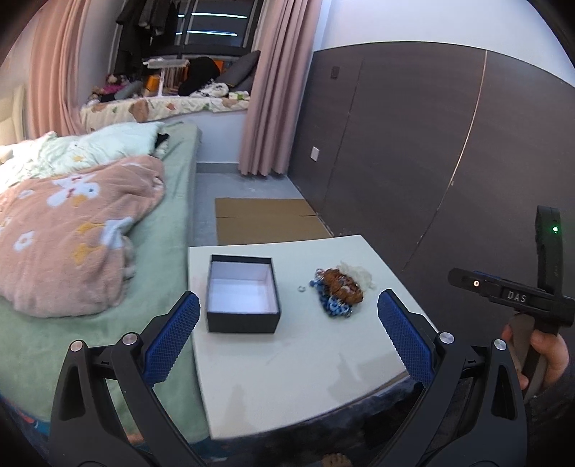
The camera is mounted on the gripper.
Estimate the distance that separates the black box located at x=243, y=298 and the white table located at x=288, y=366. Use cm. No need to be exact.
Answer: It comes to 14 cm.
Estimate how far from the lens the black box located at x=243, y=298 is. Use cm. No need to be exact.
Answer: It's roughly 36 cm from the lens.
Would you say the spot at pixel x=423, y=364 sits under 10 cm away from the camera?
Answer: yes
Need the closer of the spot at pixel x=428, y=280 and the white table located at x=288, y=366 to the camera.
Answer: Should be the white table located at x=288, y=366.
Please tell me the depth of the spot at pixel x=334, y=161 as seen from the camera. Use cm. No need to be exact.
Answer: It's 133 cm away.
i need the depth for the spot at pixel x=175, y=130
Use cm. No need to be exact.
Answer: Roughly 121 cm from the viewpoint.
